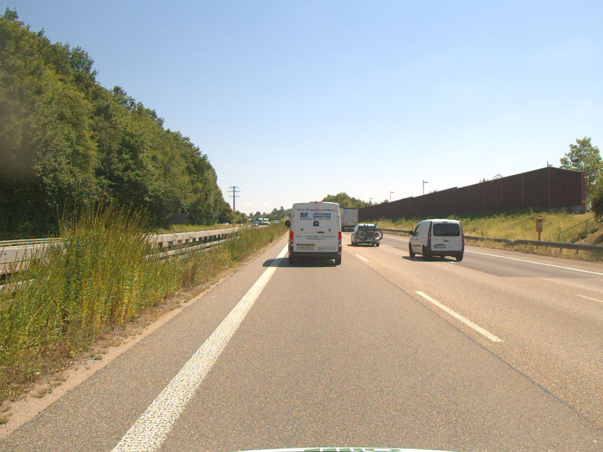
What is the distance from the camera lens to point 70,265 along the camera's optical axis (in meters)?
8.91

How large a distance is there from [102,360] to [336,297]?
20.9 feet

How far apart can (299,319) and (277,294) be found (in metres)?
3.46

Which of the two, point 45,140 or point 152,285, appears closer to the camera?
point 152,285

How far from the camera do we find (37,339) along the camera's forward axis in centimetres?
650

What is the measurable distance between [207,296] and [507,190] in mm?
55374

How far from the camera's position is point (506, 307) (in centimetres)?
1149

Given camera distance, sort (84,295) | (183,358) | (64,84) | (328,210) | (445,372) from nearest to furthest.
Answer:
(445,372) → (183,358) → (84,295) → (328,210) → (64,84)

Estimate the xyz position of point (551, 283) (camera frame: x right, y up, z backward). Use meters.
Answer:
(6.84, -1.51, -16.43)

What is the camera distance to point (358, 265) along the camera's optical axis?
22.8 metres

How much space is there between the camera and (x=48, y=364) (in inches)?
256

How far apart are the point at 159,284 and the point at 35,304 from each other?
4252mm

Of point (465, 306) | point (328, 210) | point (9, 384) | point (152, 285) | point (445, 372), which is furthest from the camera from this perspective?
point (328, 210)

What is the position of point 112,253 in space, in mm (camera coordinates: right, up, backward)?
(-2866, -395, -9343)

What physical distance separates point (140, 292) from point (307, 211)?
1154 cm

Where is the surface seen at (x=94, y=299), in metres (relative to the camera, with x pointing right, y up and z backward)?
(-2.82, -0.95, -8.39)

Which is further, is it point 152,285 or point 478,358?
point 152,285

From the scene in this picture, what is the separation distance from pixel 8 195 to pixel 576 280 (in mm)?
50794

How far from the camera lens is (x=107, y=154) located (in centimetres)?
7397

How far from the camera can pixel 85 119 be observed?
6202 cm

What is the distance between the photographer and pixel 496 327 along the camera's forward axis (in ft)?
30.5

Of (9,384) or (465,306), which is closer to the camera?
(9,384)

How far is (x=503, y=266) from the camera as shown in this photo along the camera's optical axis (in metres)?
23.7
